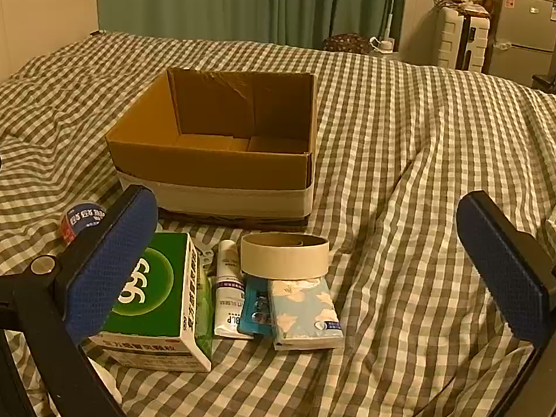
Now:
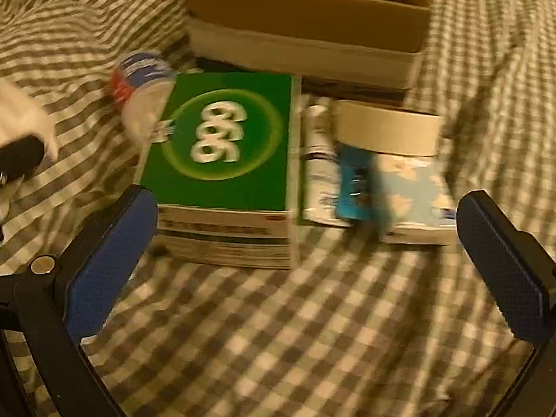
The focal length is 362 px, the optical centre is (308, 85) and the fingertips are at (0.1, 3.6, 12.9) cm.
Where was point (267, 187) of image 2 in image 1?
[164, 321]
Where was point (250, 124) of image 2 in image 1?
[153, 276]
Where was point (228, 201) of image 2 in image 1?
[140, 330]
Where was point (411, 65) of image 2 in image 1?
[305, 198]
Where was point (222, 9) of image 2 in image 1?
[143, 167]
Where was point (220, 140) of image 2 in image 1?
[133, 287]
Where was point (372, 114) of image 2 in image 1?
[263, 251]
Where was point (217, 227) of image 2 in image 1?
[139, 346]
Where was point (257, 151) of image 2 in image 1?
[158, 296]
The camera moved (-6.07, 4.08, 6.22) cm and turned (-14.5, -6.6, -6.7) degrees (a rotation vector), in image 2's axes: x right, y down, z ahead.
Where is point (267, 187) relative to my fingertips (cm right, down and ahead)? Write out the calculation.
In image 1: (164, 321)
Lens distortion: too large to triangulate
Estimated depth ≈ 15.0 cm
Right of the camera ≈ -1.8 cm
Down from the camera ≈ 4.4 cm
From the fingertips = (right, down, depth) - fingertips = (-1.8, 4.4, 15.0) - (0.1, 3.6, 12.9) = (-1.9, 0.8, 2.1) cm
Between the fingers? no
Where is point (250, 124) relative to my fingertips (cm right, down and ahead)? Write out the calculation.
In image 1: (153, 276)
Lens distortion: too large to triangulate
Estimated depth ≈ 17.4 cm
Right of the camera = (x - centre x) × depth / focal length = (250 - 308) × 17.4 / 362 = -2.8 cm
Down from the camera = (y - centre y) × depth / focal length = (124 - 85) × 17.4 / 362 = 1.9 cm
From the fingertips = (right, down, depth) - fingertips = (-2.8, 1.9, 17.4) - (0.1, 3.6, 12.9) = (-2.9, -1.7, 4.5) cm
Between the fingers? no
